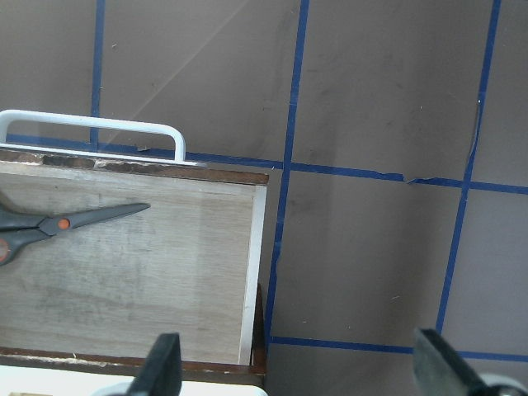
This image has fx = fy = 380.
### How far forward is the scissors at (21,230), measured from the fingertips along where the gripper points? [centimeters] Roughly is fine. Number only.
19

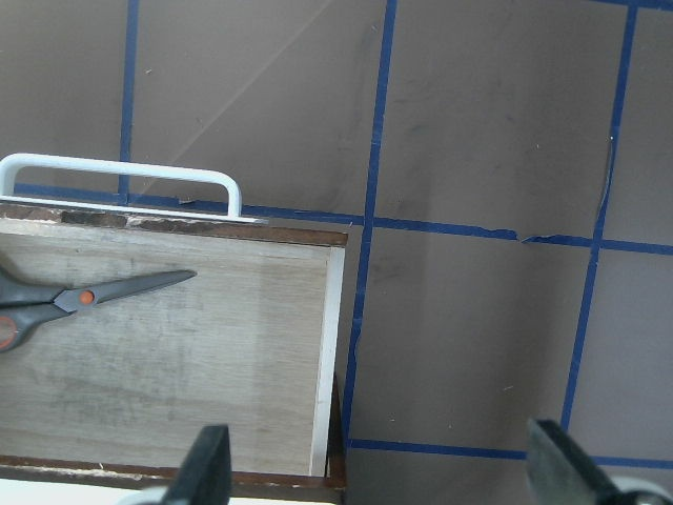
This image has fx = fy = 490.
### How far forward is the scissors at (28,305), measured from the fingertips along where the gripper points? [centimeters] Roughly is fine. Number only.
20

